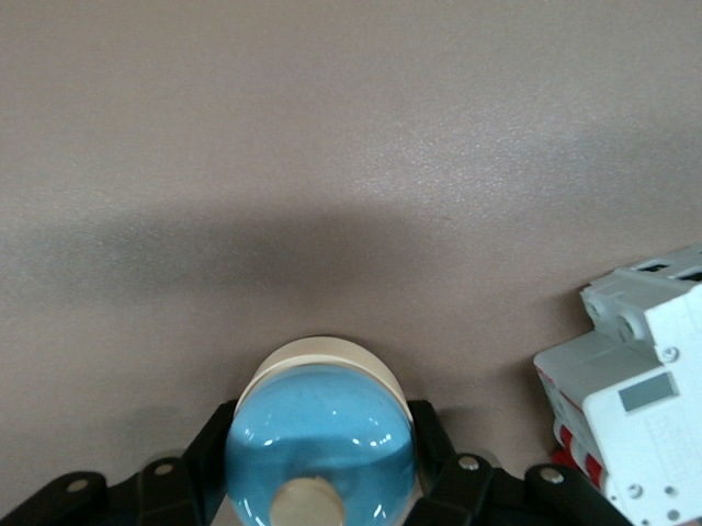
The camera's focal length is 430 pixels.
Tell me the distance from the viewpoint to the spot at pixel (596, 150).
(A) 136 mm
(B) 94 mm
A
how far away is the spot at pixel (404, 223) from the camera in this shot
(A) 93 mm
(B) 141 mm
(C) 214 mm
B
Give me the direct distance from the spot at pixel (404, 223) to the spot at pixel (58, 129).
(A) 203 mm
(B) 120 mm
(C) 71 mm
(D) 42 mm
B
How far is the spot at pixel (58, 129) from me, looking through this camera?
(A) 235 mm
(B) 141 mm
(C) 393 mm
B
